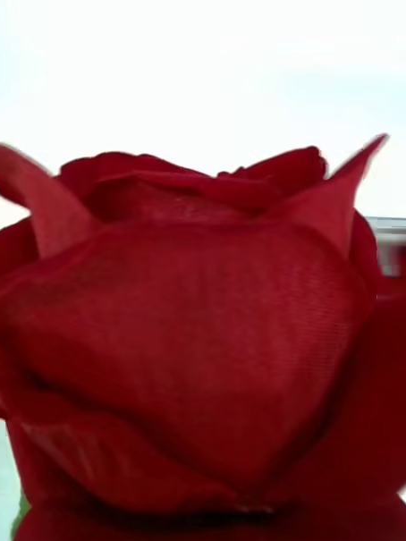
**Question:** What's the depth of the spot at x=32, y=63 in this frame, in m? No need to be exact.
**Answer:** 0.24 m

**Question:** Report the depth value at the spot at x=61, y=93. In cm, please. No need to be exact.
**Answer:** 24 cm

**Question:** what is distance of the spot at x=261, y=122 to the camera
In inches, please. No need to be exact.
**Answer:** 10 in

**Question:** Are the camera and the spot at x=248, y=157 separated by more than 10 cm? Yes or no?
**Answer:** yes

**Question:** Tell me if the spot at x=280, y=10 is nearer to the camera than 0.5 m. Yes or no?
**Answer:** yes

